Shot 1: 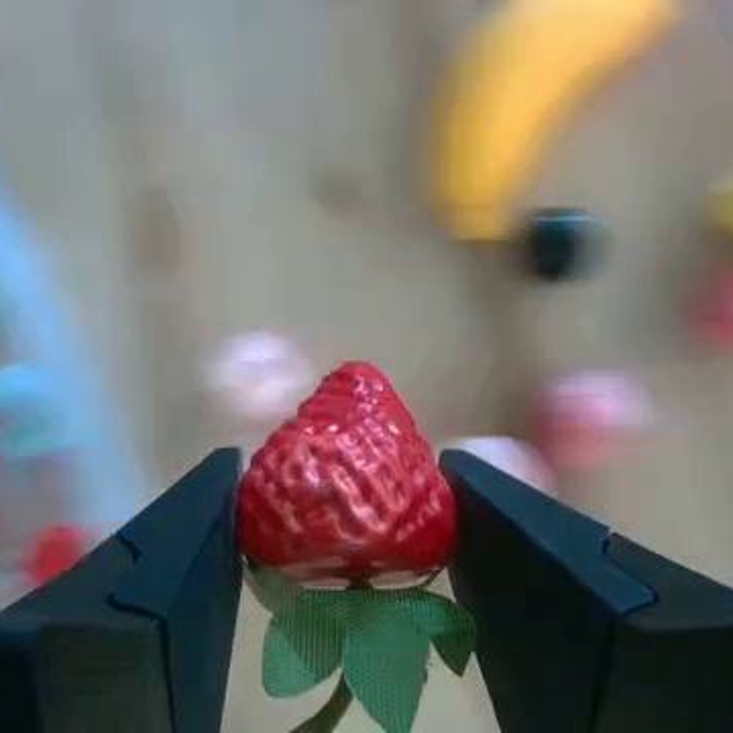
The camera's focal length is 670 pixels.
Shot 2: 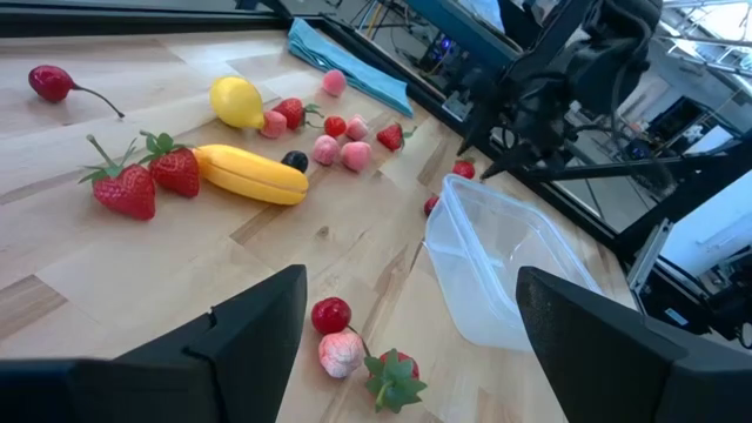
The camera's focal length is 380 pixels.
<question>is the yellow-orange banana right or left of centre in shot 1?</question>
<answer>right</answer>
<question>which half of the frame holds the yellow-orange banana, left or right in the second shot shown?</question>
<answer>left</answer>
